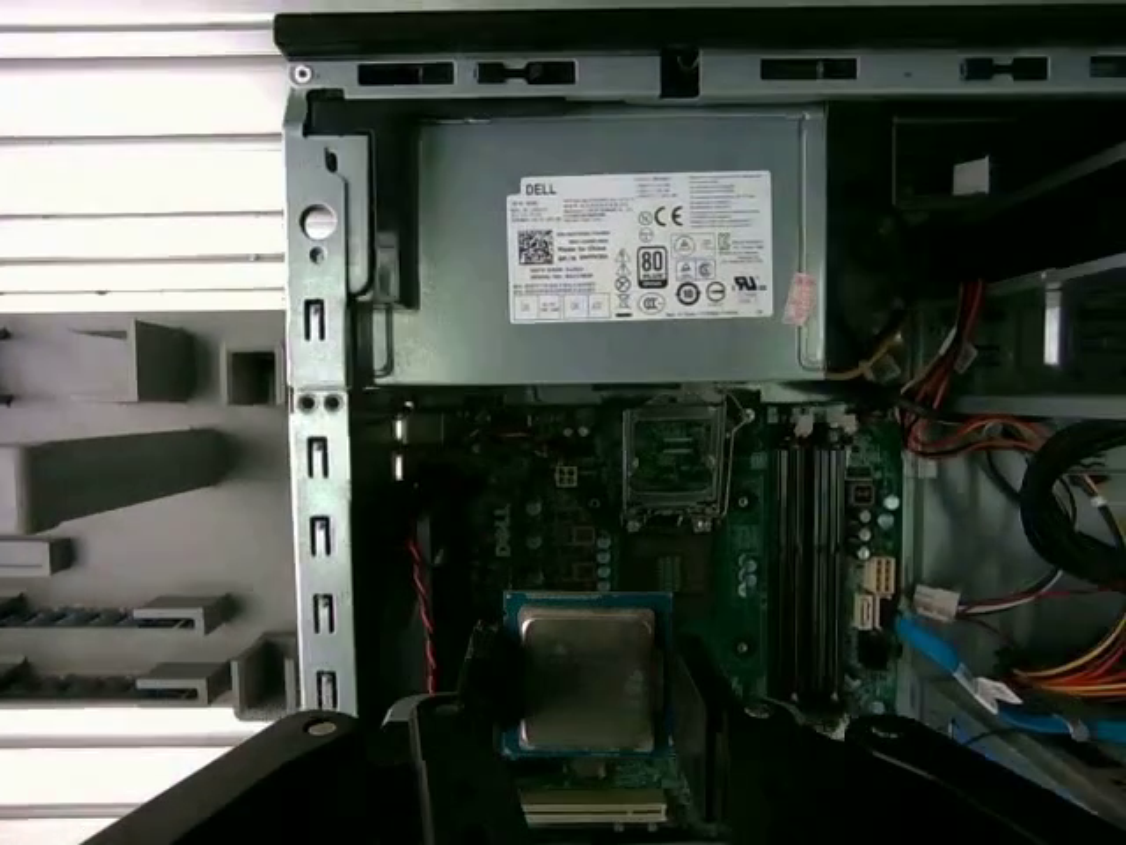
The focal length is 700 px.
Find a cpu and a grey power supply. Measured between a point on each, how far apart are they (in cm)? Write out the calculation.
Cpu: pixel (588, 676), depth ≈ 15.3 cm
Grey power supply: pixel (616, 245), depth ≈ 20.5 cm
Gap across the image ≈ 10.9 cm
Depth gap = 20.5 - 15.3 = 5.2 cm
Total distance = sqrt(gap across the image^2 + depth gap^2) = sqrt(10.9^2 + 5.2^2) = 12.1 cm
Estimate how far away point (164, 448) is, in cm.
31.6
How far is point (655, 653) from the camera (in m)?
0.15
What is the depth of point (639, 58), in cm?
19.2
